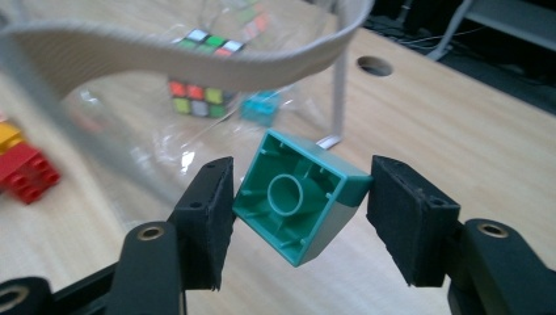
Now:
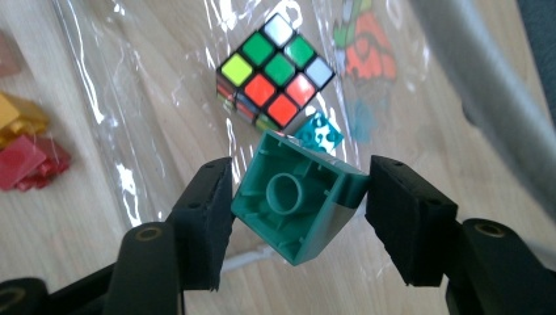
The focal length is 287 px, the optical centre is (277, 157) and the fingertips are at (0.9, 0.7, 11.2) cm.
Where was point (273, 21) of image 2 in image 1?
[193, 33]
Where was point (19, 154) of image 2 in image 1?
[14, 153]
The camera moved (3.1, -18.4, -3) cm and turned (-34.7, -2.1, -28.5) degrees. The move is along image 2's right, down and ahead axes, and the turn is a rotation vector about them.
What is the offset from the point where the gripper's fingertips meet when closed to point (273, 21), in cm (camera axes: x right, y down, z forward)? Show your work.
Match in image 1: (193, 33)
Lens distortion: small
With the camera's turn undone = (193, 33) rotated by (34.7, 2.1, 28.5) degrees = (332, -349)
Shift in y = -349 - 21 = -370 px
Pixels from centre = -349 - 157 = -506 px
Depth = (focal length × move down - pixels from centre × move ahead) / shift = (287 × (-18.4) - (-506) × (-3)) / (-370) = (-5280.8 - 1518) / (-370) = -6798.8 / (-370) = 18.4 cm
Right of the camera = (x - centre x) × depth / focal length = (273 - 277) × 18.4 / 287 = -0.3 cm
Down from the camera = (y - centre y) × depth / focal length = (21 - 157) × 18.4 / 287 = -8.7 cm
From the fingertips = (right, down, depth) - fingertips = (-0.3, -8.7, 18.4) - (0.9, 0.7, 11.2) = (-1.2, -9.4, 7.2) cm
If I closed now, would that point be between the fingertips? no
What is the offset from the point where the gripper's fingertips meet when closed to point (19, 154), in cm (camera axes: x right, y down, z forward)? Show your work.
Match in image 1: (14, 153)
Lens distortion: small
With the camera's turn undone = (14, 153) rotated by (34.7, 2.1, 28.5) degrees = (26, -230)
Shift in y = -230 - 154 = -384 px
Pixels from centre = -230 - 157 = -387 px
Depth = (focal length × move down - pixels from centre × move ahead) / shift = (287 × (-18.4) - (-387) × (-3)) / (-384) = (-5280.8 - 1161) / (-384) = -6441.8 / (-384) = 16.8 cm
Right of the camera ≈ -15.3 cm
Down from the camera ≈ -0.2 cm
From the fingertips = (right, down, depth) - fingertips = (-15.3, -0.2, 16.8) - (0.9, 0.7, 11.2) = (-16.2, -0.9, 5.6) cm
If I closed now, would that point be between the fingertips? no
